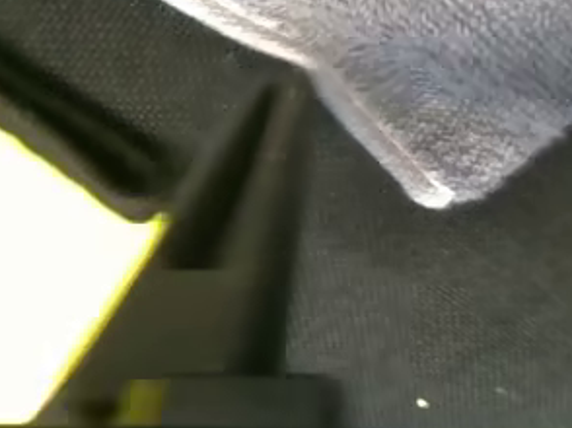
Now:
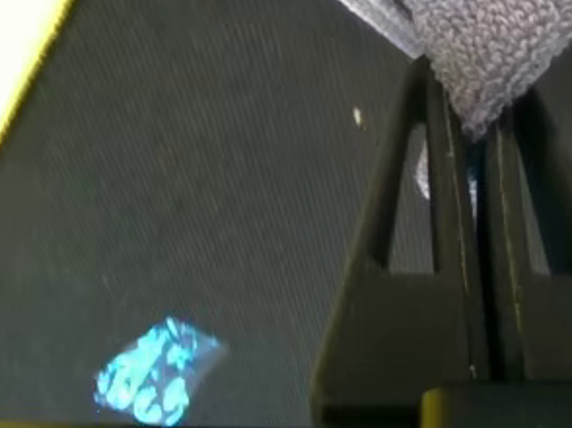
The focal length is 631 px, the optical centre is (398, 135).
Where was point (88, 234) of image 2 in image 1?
out of view
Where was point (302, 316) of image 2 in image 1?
out of view
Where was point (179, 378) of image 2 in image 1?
out of view
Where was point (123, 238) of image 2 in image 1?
out of view
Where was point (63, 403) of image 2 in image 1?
out of view
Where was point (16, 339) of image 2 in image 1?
out of view
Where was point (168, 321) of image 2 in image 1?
out of view
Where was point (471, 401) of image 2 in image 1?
on the gripper
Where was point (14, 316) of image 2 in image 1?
out of view
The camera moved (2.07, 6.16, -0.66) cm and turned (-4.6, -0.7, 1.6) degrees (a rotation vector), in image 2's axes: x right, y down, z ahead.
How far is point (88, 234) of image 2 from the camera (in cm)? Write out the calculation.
Same point in image 1: out of view, so can't triangulate
Estimated depth ≈ 18.6 cm
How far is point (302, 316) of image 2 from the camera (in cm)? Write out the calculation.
Same point in image 1: out of view, so can't triangulate
Estimated depth ≈ 19.8 cm
